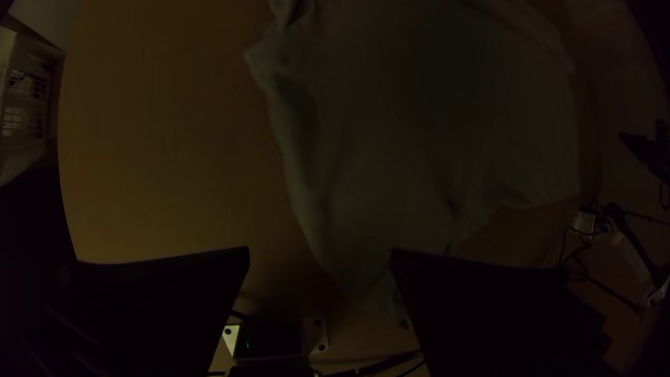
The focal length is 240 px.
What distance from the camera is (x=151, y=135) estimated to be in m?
0.187

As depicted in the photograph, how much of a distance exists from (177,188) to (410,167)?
0.222 m

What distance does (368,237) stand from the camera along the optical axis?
0.224 m

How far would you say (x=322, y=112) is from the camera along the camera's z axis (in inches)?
7.99

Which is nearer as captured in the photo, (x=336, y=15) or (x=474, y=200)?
(x=336, y=15)

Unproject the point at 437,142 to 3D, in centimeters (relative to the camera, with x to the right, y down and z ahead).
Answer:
(12.0, -5.0, 22.3)

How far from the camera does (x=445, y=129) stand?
22.3 cm

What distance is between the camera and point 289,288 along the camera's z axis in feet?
0.728

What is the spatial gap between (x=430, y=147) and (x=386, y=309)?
18.1 cm

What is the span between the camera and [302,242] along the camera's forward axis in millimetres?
219

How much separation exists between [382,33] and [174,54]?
21.1cm

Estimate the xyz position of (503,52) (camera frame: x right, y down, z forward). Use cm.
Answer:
(27.2, -20.7, 23.2)

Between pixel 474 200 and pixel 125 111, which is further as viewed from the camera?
pixel 474 200

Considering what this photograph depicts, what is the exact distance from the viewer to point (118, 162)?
183mm

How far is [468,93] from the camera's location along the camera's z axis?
22.6 centimetres

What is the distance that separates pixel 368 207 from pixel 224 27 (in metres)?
0.229

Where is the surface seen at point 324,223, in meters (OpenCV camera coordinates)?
(0.004, 0.029, 0.216)

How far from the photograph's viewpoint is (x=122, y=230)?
0.191 m

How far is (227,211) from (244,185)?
1.12 inches

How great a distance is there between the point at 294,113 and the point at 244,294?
0.179 meters
